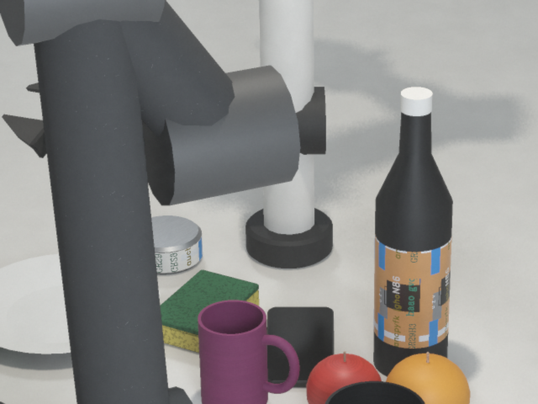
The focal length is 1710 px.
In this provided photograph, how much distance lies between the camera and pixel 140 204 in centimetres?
132.2

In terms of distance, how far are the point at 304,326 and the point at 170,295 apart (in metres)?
0.17

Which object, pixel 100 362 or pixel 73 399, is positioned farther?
pixel 73 399

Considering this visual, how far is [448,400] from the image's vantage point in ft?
5.24

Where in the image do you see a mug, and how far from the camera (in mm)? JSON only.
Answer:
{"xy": [239, 354], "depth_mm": 1644}

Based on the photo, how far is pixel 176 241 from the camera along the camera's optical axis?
6.320 ft

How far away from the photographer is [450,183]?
6.956 ft

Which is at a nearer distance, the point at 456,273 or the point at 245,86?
the point at 245,86

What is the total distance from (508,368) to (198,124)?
557 mm

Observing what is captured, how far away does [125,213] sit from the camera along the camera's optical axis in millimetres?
1312

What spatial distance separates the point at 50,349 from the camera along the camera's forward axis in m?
1.76

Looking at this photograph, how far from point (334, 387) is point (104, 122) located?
0.45m

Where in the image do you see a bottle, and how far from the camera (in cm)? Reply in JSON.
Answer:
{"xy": [412, 245], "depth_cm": 165.5}

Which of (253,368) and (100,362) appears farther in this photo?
(253,368)

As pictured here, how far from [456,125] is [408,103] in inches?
26.24

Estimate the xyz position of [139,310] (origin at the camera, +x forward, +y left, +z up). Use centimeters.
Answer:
(134.2, 10.1, -8.6)

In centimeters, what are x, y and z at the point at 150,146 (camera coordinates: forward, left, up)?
(138.4, 9.6, 4.5)

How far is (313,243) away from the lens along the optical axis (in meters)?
1.93

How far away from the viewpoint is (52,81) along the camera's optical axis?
4.189 ft
